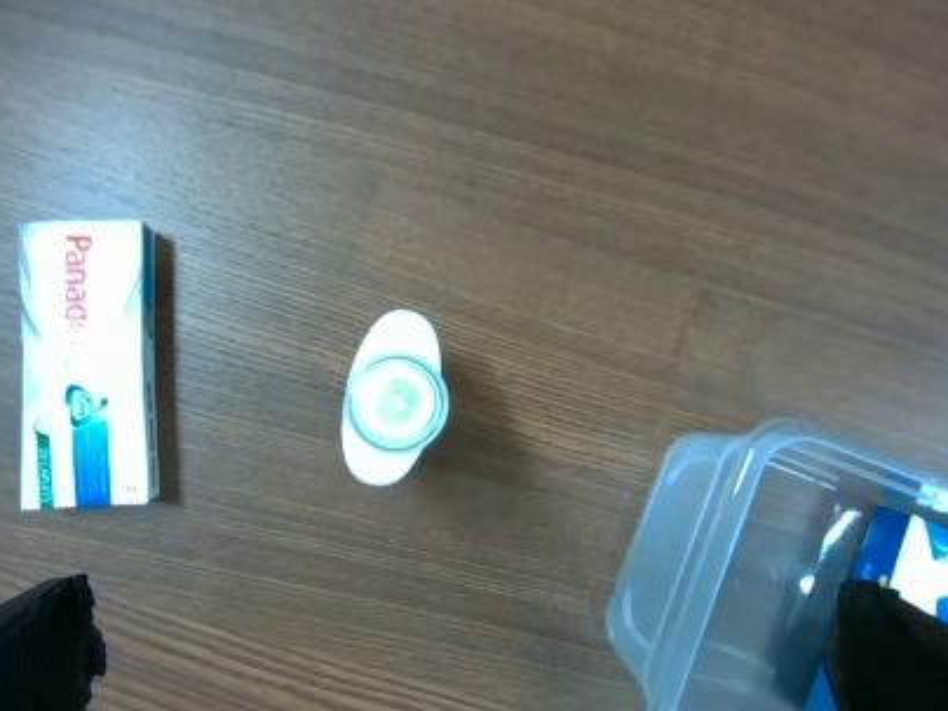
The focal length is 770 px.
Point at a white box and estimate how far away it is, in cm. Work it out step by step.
Pixel: (85, 259)
Edge pixels: (87, 221), (90, 505)
Size in pixels = √((90 - 87)² + (505 - 221)²) = 284 px
Real size ≈ 11.8 cm
Distance from the camera = focal length · real size / size in pixels = 770 · 11.8 / 284 = 32.0 cm
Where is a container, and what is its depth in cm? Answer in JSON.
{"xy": [742, 627], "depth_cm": 36.9}
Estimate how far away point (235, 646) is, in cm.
34.2
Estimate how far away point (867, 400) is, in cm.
38.2
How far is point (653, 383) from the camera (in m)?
0.369
